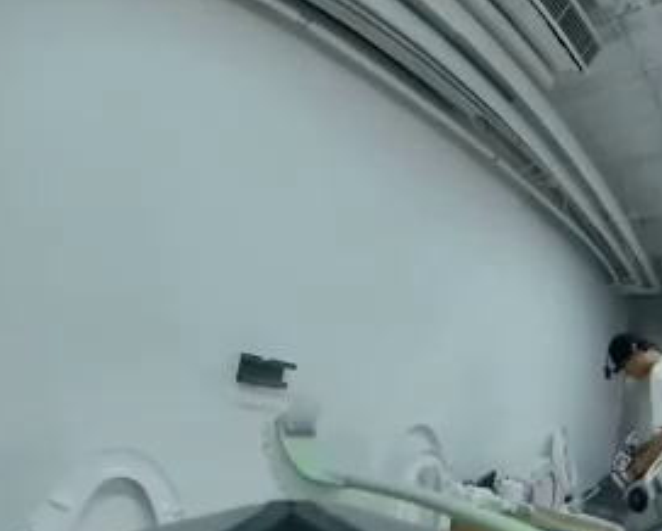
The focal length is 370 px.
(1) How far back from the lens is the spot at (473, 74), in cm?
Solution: About 167.1 cm from the camera.
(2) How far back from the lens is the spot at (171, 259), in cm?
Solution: About 111.9 cm from the camera.
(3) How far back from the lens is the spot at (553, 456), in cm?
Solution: About 225.4 cm from the camera.
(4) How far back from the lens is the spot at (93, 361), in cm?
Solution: About 92.4 cm from the camera.
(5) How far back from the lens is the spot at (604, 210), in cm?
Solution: About 257.2 cm from the camera.
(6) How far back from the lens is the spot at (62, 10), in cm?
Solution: About 100.1 cm from the camera.
